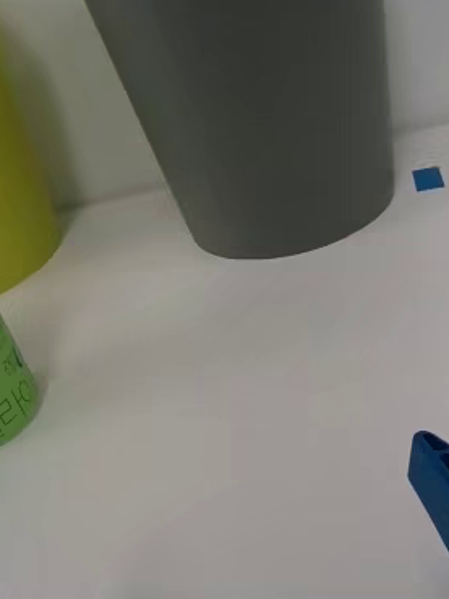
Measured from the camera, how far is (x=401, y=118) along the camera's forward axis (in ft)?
1.843

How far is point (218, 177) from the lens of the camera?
1.339ft

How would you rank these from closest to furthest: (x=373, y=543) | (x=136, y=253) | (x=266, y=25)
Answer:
(x=373, y=543), (x=266, y=25), (x=136, y=253)

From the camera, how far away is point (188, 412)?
0.324 metres

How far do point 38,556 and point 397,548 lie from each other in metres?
0.147

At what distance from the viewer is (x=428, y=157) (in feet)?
1.653

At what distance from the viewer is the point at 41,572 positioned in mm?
261

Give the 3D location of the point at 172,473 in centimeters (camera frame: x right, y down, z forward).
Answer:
(-2.4, 7.9, 29.1)

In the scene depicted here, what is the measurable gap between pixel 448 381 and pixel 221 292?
0.534 ft

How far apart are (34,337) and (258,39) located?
24.1 cm

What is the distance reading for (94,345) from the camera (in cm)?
40.1

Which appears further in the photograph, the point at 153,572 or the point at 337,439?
the point at 337,439

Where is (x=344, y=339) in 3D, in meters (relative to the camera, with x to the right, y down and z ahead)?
(0.062, 0.020, 0.341)

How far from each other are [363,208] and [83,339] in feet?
0.675

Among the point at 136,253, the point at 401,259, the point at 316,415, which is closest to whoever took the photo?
the point at 316,415

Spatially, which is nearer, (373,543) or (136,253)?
(373,543)

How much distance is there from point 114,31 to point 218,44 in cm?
7.0

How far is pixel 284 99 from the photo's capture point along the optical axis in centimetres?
37.3

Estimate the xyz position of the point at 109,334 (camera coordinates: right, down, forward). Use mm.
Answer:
(-75, 22, 408)

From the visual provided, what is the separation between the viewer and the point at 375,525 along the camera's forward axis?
0.242m

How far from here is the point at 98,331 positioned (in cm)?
41.6

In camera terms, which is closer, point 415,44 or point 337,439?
point 337,439

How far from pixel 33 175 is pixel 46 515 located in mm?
322
